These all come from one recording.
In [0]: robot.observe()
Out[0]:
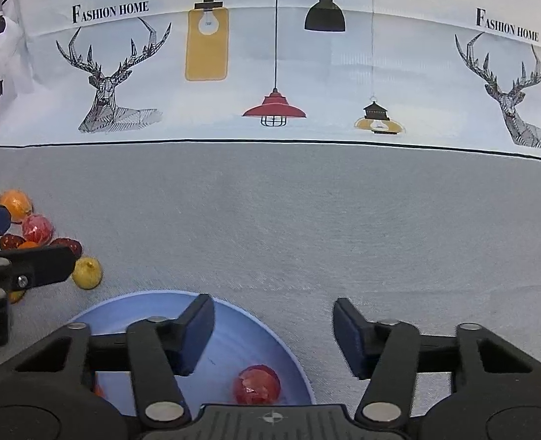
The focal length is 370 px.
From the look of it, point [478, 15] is 43.3 cm from the camera.
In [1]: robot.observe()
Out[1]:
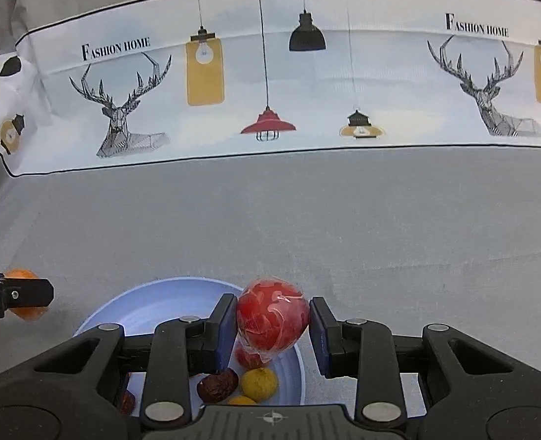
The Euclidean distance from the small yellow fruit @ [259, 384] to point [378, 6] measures 55.1 cm.
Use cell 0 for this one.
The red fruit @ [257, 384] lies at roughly 20.4 cm from the camera.
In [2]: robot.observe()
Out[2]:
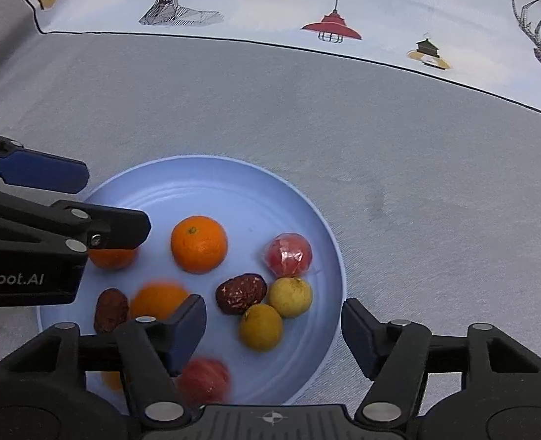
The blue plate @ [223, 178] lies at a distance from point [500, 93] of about 39.1 cm.
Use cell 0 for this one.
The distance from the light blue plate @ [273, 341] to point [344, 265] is 10.2 cm.
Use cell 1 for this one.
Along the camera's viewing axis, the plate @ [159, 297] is 31.5 cm out.
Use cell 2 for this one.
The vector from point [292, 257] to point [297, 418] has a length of 17.1 cm.
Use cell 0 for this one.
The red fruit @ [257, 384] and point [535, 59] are 61.8 cm apart.
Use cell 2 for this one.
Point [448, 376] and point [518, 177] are 23.4 cm apart.
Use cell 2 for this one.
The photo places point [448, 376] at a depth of 20.1 cm.
